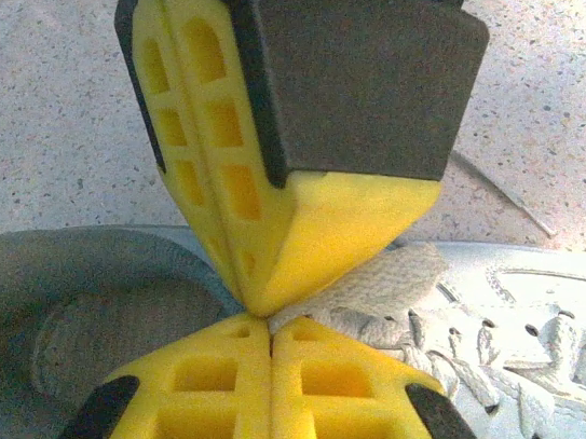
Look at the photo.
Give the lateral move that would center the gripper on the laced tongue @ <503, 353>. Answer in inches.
2.5 inches to the right or so.
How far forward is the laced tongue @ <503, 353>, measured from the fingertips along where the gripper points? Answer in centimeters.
About 1.4 centimeters along the axis.
